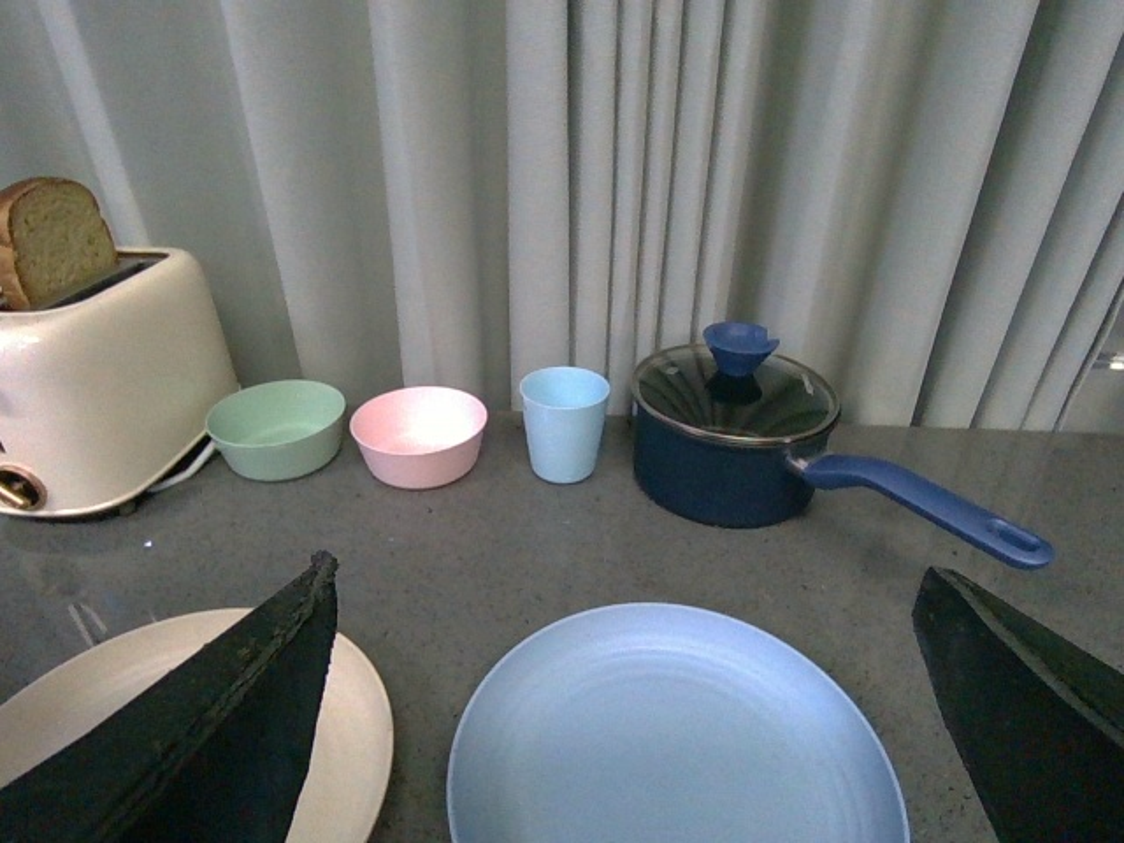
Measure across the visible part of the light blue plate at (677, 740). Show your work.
Actual size ≈ 21.8 cm
Opposite edges: (461, 722), (868, 722)
Size in pixels = 868 − 461 = 407 px
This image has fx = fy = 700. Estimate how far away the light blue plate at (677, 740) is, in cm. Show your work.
Distance from the camera = focal length × actual size ÷ size in pixels = 700 × 21.8 ÷ 407 = 37.5 cm
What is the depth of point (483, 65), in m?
0.565
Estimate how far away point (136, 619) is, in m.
0.460
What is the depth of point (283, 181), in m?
0.594
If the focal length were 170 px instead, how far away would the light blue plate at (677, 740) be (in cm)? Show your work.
Distance from the camera = focal length × actual size ÷ size in pixels = 170 × 21.8 ÷ 407 = 9.1 cm
